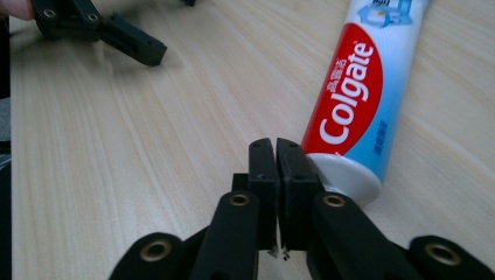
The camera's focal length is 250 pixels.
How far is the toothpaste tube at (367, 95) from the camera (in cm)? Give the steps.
Actual size ≈ 3.9 cm
Endpoints: (323, 84), (400, 103)
Size in pixels = sqrt((400 - 323)^2 + (103 - 84)^2) = 79 px
Depth = focal length * actual size / size in pixels = 250 * 3.9 / 79 = 12.3 cm
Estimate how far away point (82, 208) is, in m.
0.15
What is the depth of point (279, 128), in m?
0.15
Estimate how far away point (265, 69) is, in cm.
18.1
